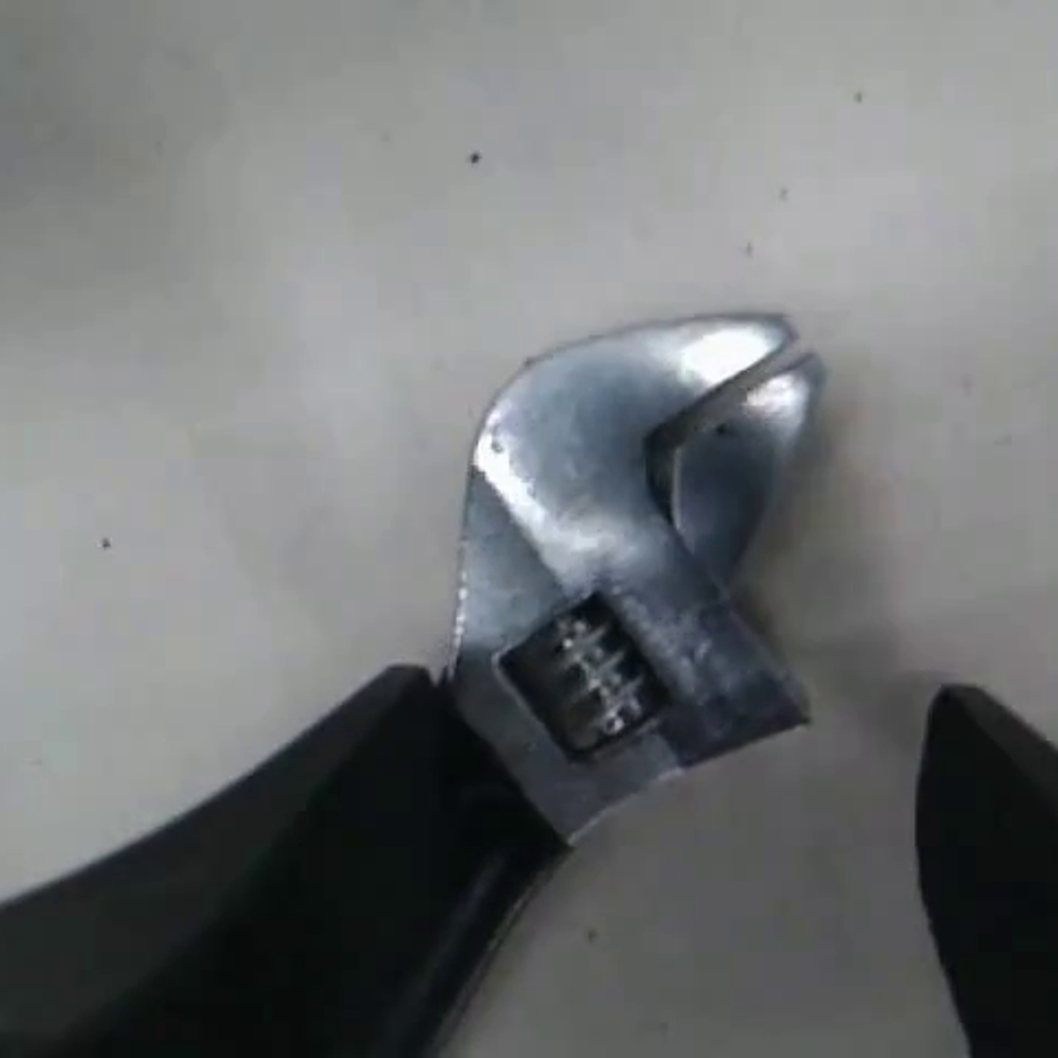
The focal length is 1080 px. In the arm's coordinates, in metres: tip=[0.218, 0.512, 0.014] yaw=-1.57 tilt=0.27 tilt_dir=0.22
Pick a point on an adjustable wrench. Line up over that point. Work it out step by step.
Adjustable wrench: at (618, 574)
Spot straight below the gripper: (670, 790)
Gap right in the picture ≈ -0.006 m
Gap up in the picture ≈ 0.025 m
Picture right, in the arm's axes = (cos(yaw), sin(yaw)) = (cos(-1.57), sin(-1.57)) = (0.001, -1.000)
Picture up, in the arm's axes = (-sin(yaw), cos(yaw)) = (1.000, 0.001)
Move = gap right × picture right + gap up × picture up = -0.006 × (0.001, -1.000) + 0.025 × (1.000, 0.001) = (0.025, 0.006) m
Goal = tip + move = (0.218, 0.512) + (0.025, 0.006) = (0.243, 0.518) m
Distance to move = √(0.025² + 0.006²) = 0.026 m
Lined up before moving (within 0.02 m)? 0.026 ≥ 0.02, so no
